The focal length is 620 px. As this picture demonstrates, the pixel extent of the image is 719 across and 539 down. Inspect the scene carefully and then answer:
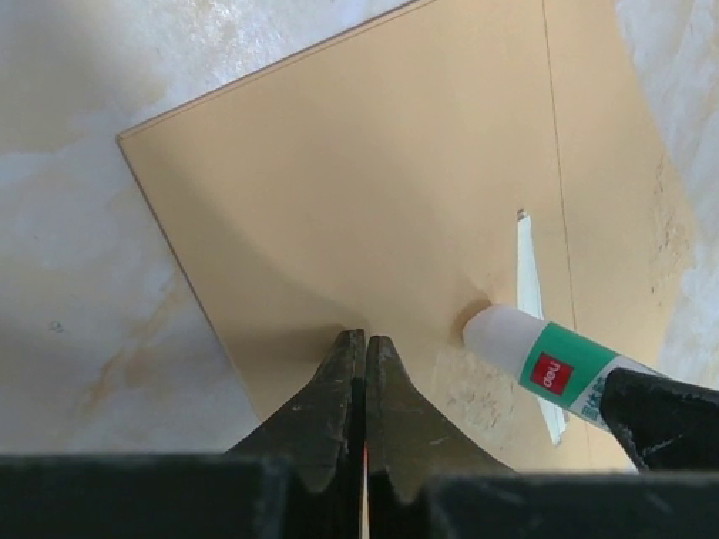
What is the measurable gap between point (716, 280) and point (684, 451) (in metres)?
0.16

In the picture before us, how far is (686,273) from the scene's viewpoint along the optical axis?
0.821 ft

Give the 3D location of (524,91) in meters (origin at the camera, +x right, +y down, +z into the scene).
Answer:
(0.043, -0.047, 0.161)

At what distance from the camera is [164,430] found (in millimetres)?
129

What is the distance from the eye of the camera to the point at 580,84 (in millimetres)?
174

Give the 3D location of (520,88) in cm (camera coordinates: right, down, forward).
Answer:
(4.2, -4.7, 16.0)

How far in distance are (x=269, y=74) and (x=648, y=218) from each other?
158 millimetres

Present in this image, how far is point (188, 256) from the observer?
0.12 m

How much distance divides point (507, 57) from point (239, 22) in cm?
7.3

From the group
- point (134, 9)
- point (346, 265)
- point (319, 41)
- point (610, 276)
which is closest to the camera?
point (134, 9)

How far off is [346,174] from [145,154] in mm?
44

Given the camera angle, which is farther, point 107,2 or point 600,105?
point 600,105

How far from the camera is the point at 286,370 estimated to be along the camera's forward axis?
0.14 m

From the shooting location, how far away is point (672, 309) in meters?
0.25

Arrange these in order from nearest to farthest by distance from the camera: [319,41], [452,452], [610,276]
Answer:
[452,452]
[319,41]
[610,276]

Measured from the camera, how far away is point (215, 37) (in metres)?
0.11

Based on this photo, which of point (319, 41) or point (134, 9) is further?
point (319, 41)

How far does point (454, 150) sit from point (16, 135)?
9.6 centimetres

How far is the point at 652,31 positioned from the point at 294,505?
0.20 m

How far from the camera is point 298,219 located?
132 mm

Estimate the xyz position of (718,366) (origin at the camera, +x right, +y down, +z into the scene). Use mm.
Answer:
(179, 48, 304)

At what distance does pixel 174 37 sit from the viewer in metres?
0.11
